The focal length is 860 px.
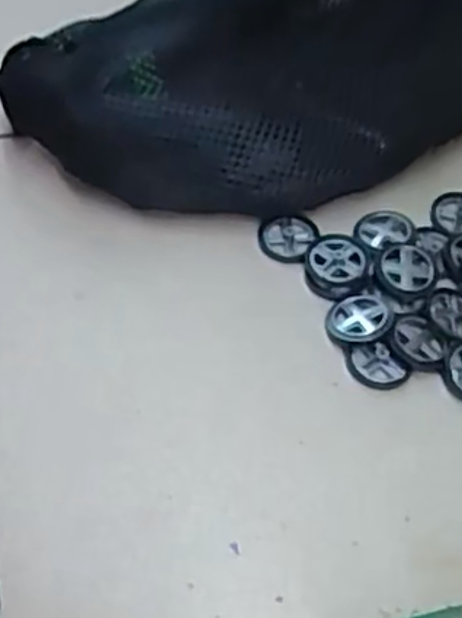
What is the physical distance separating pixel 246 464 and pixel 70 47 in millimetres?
193

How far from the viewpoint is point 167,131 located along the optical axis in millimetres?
367

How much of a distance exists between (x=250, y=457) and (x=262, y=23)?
193mm

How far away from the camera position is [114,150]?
377 millimetres

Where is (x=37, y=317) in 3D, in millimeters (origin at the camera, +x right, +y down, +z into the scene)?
(-82, 4, 360)

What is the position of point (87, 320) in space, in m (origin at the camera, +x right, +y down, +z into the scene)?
(-0.060, 0.005, 0.359)

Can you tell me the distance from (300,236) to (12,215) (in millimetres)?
135

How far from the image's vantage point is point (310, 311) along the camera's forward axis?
1.199ft

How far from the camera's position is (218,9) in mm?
371

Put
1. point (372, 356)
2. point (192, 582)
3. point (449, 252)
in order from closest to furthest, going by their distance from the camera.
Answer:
point (192, 582), point (372, 356), point (449, 252)

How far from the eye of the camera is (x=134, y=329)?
0.36m

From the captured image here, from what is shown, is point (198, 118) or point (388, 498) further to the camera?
point (198, 118)

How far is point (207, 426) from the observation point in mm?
333

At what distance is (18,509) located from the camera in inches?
12.29

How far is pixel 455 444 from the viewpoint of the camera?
13.10 inches

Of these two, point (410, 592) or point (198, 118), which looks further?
point (198, 118)

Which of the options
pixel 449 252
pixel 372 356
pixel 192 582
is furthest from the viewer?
pixel 449 252

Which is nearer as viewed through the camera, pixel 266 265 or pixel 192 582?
pixel 192 582

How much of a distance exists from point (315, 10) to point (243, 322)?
0.15 meters

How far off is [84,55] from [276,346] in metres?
0.15

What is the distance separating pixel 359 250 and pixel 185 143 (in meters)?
0.09

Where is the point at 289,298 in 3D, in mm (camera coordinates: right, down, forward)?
(25, -4, 368)

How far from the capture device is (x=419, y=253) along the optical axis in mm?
379
